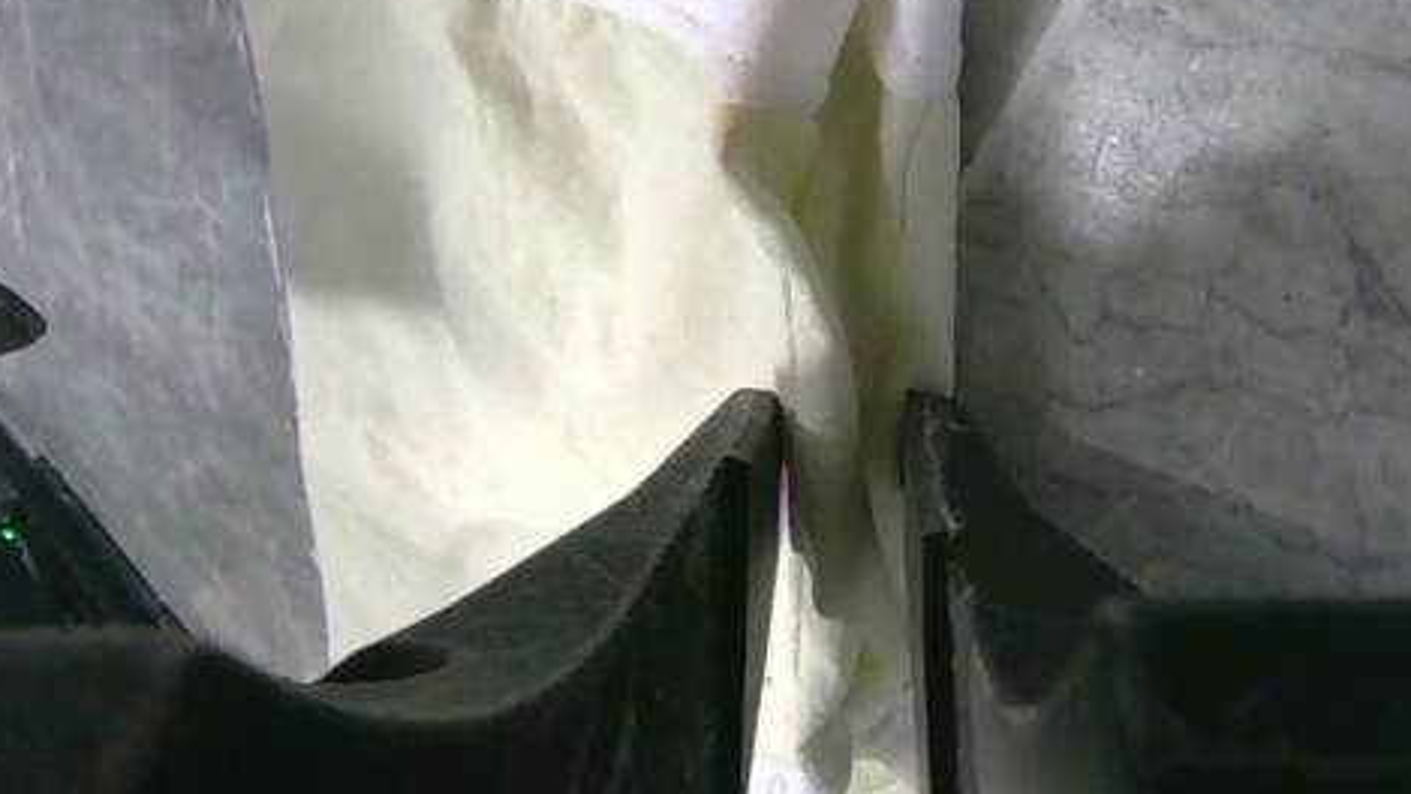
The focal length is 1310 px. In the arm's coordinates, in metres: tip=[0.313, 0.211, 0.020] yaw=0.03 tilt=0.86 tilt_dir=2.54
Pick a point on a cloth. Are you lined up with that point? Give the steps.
Cloth: pixel (612, 43)
Where the gripper would land if lowered straight down: (845, 425)
Offset right in the image ≈ -0.040 m
Offset up in the image ≈ 0.037 m
Image right, in the arm's axes = (cos(yaw), sin(yaw)) = (cos(0.03), sin(0.03)) = (1.000, 0.030)
Image up, in the arm's axes = (-sin(yaw), cos(yaw)) = (-0.030, 1.000)
Move = offset right · image right + offset up · image up = -0.040 · (1.000, 0.030) + 0.037 · (-0.030, 1.000) = (-0.041, 0.036) m
Goal = tip + move = (0.313, 0.211) + (-0.041, 0.036) = (0.272, 0.247) m
Length of the move = √((-0.041)² + 0.036²) = 0.055 m
Lined up (within 0.02 m)? 0.055 ≥ 0.02, so no
